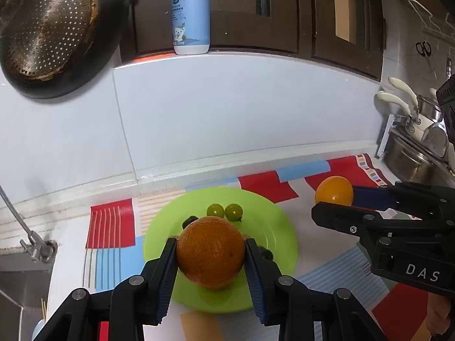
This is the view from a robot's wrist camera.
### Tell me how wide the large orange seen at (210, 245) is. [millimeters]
Somewhere near 37 millimeters.

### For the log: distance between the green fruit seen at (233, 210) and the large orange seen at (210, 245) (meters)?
0.212 meters or so.

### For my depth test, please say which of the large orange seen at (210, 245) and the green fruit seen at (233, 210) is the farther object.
That's the green fruit.

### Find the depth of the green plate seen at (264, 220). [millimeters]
303 millimeters or so.

